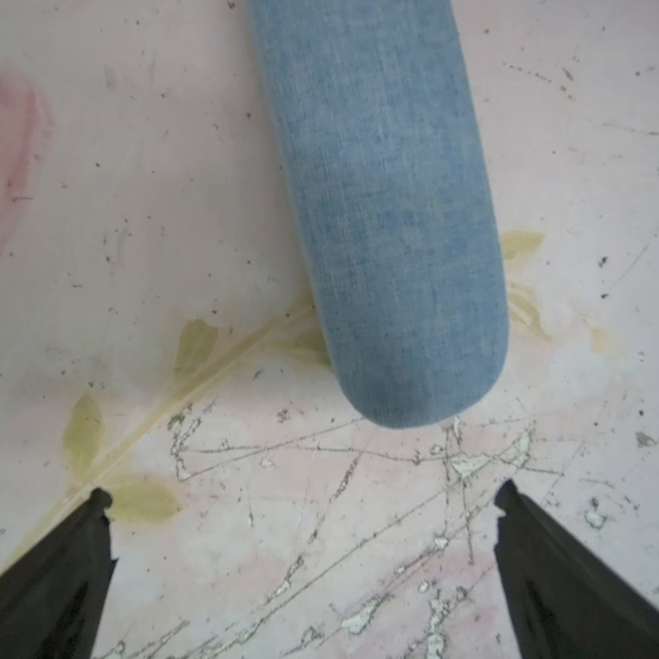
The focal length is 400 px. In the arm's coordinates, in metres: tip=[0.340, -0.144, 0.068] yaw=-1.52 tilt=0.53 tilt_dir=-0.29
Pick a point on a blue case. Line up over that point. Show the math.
Blue case: at (380, 192)
Spot straight below the gripper: (279, 446)
Offset right in the image ≈ 0.023 m
Offset up in the image ≈ 0.078 m
Image right, in the arm's axes = (cos(yaw), sin(yaw)) = (cos(-1.52), sin(-1.52)) = (0.051, -0.999)
Image up, in the arm's axes = (-sin(yaw), cos(yaw)) = (0.999, 0.051)
Move = offset right × image right + offset up × image up = 0.023 × (0.051, -0.999) + 0.078 × (0.999, 0.051) = (0.079, -0.019) m
Target = tip + move = (0.340, -0.144) + (0.079, -0.019) = (0.419, -0.163) m
Length of the move = √(0.079² + (-0.019)²) = 0.081 m
Lined up already (within 0.02 m)? 0.081 ≥ 0.02, so no
